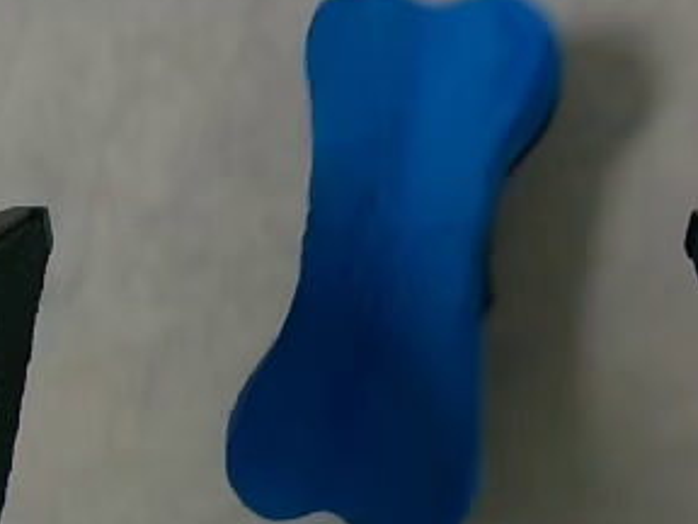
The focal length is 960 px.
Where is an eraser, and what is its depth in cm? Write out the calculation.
Location: (401, 260)
Opposite edges: (341, 517), (446, 1)
Size in pixels = √((446 − 341)² + (517 − 1)²) = 527 px
Physical size ≈ 7.1 cm
Distance = focal length × physical size ÷ size in pixels = 960 × 7.1 ÷ 527 = 12.9 cm
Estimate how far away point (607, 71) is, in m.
0.140
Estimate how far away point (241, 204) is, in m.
0.162
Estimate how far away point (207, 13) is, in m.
0.174
